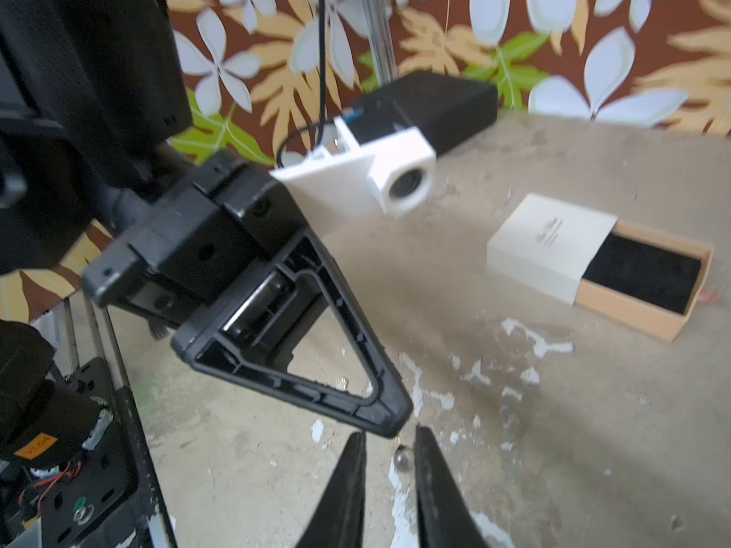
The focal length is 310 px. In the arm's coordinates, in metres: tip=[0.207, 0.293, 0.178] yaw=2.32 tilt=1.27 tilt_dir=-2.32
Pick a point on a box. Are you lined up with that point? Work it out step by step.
Box: pixel (616, 267)
Spot straight below the gripper: (442, 538)
Offset right in the image ≈ 0.184 m
Offset up in the image ≈ 0.179 m
Image right, in the arm's axes = (cos(yaw), sin(yaw)) = (cos(2.32), sin(2.32)) = (-0.681, 0.732)
Image up, in the arm's axes = (-sin(yaw), cos(yaw)) = (-0.732, -0.681)
Move = offset right × image right + offset up × image up = 0.184 × (-0.681, 0.732) + 0.179 × (-0.732, -0.681) = (-0.256, 0.013) m
New position = tip + move = (0.207, 0.293) + (-0.256, 0.013) = (-0.049, 0.306) m
Distance to move = √((-0.256)² + 0.013²) = 0.256 m
Lined up (within 0.02 m)? 0.256 ≥ 0.02, so no
